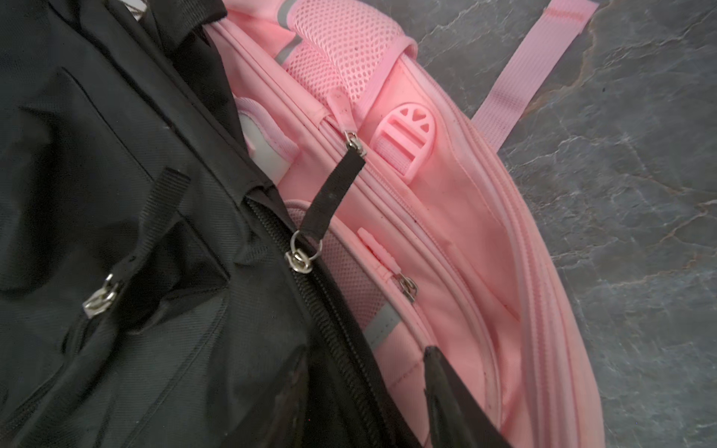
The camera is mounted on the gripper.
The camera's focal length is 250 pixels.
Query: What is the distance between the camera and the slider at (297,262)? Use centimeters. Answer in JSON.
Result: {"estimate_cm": 10.5}
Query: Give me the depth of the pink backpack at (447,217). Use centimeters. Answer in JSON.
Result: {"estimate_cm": 13.7}
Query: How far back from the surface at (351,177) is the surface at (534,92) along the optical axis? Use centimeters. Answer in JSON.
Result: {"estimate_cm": 3.6}
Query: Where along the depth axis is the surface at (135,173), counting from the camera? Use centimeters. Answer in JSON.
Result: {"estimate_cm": 12.3}
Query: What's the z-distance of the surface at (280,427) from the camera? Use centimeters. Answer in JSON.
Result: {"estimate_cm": 6.7}
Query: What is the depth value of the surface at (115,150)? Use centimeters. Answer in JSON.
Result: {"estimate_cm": 12.5}
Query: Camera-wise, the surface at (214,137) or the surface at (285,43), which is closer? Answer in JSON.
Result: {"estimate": "surface at (214,137)"}
